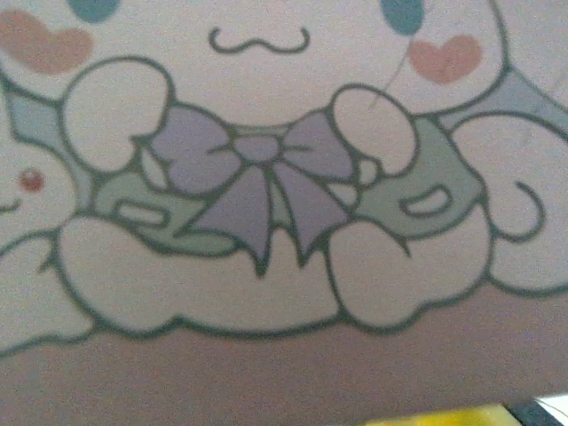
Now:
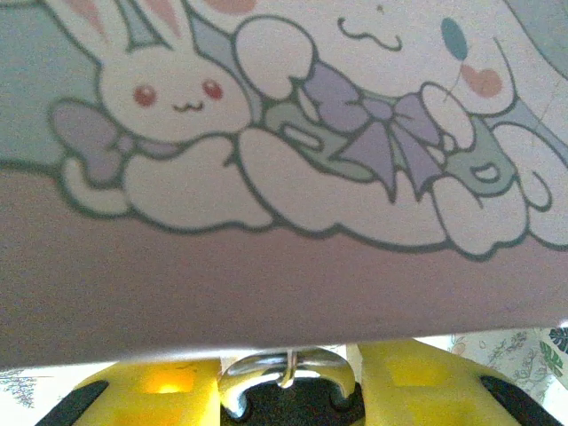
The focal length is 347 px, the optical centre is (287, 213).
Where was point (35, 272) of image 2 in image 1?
out of view
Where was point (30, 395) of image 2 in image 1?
out of view
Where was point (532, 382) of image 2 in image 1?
out of view
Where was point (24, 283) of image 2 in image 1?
out of view
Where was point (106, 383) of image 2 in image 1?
out of view
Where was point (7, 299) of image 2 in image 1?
out of view
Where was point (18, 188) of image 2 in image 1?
out of view
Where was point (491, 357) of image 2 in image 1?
out of view
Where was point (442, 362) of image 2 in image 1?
out of view
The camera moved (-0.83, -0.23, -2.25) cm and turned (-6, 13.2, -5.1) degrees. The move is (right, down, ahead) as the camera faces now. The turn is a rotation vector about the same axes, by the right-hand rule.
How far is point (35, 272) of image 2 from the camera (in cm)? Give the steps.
In image 1: out of view, so can't triangulate
Depth by eye: about 4.4 cm
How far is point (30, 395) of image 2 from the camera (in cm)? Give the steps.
In image 1: out of view, so can't triangulate
Depth by eye: about 14.7 cm
